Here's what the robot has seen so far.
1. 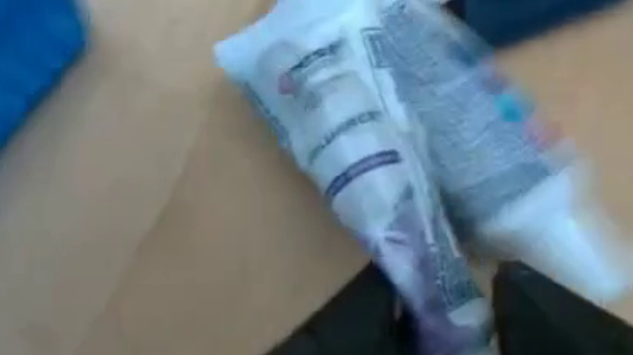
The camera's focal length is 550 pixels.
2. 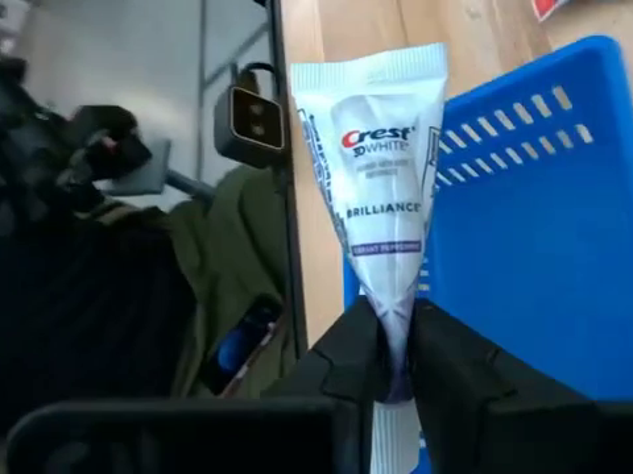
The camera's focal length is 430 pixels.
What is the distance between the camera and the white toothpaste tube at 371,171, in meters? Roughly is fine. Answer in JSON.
{"value_m": 0.09}
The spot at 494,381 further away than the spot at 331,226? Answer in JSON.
{"value": false}
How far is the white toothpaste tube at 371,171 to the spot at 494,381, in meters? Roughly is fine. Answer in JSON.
{"value_m": 0.05}
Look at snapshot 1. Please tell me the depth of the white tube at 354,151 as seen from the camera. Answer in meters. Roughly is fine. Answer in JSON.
{"value_m": 0.10}
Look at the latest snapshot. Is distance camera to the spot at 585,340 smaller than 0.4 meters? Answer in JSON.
{"value": true}
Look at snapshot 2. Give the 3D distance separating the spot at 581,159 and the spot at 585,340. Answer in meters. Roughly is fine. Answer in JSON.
{"value_m": 0.07}
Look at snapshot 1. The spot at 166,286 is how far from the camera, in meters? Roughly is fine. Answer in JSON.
{"value_m": 0.12}
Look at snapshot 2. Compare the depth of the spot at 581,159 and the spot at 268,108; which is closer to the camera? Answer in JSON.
{"value": "spot at 581,159"}
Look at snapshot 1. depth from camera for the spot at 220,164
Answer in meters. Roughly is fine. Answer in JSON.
{"value_m": 0.13}
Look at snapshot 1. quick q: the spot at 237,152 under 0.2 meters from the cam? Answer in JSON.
{"value": true}
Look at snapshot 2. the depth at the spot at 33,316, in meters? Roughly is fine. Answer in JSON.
{"value_m": 0.41}
